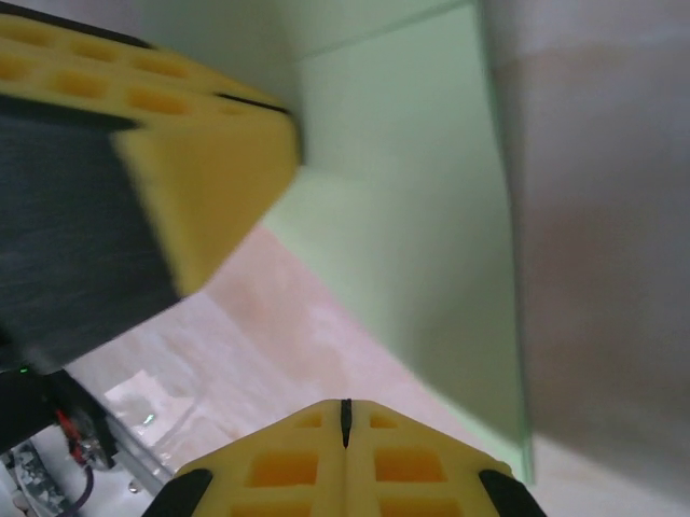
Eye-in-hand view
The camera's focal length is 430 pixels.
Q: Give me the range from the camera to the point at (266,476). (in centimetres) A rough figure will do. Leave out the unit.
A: 7
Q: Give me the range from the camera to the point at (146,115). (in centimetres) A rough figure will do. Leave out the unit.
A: 7
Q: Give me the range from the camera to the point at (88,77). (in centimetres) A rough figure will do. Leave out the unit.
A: 7
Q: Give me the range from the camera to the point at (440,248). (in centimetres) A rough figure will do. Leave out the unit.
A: 9
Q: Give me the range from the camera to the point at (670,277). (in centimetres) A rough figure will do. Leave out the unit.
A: 6
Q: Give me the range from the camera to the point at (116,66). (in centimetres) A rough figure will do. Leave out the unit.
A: 8
